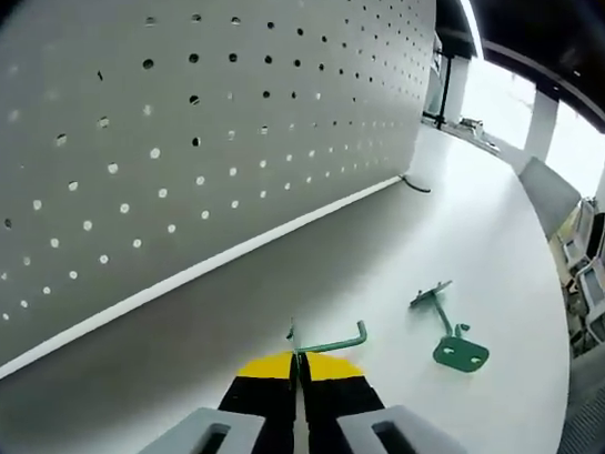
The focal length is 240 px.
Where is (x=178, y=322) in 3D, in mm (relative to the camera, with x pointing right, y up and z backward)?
(-85, -64, -135)

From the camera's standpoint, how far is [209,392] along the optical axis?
0.329 feet

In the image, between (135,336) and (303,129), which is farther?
(303,129)

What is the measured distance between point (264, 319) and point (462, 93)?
582.9cm

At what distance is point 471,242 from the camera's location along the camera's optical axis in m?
0.251

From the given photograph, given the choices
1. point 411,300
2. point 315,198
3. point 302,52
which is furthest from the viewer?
point 315,198

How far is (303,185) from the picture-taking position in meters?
0.214

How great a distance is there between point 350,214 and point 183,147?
0.642ft

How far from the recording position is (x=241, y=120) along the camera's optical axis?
0.138m

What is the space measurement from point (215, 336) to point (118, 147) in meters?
0.127

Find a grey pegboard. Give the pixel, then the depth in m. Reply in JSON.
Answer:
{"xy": [183, 124], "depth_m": 0.112}

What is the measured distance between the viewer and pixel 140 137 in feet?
0.317

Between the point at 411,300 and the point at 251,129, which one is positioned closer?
the point at 251,129

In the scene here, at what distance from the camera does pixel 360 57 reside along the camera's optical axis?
17.6cm

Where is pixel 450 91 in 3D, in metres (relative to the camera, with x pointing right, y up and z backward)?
(3.267, 3.059, -3.812)

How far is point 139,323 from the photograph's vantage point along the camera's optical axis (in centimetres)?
12.6

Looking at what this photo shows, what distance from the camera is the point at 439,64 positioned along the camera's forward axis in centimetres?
146.0

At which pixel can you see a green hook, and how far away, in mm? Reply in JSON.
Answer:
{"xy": [333, 346], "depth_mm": 132}

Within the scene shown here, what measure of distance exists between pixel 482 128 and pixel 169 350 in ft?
14.080
